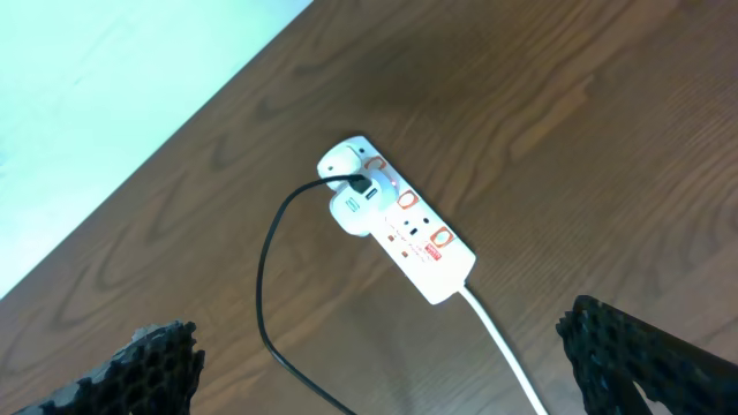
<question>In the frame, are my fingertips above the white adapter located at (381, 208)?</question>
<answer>No.</answer>
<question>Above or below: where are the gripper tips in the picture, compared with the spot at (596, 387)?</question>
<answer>In the picture, the gripper tips are above the spot at (596, 387).</answer>
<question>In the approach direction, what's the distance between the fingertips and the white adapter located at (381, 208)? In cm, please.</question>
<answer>27.1 cm forward.</answer>
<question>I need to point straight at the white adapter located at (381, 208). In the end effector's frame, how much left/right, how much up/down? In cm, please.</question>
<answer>Shift 1.4 cm to the right and 8.8 cm down.</answer>
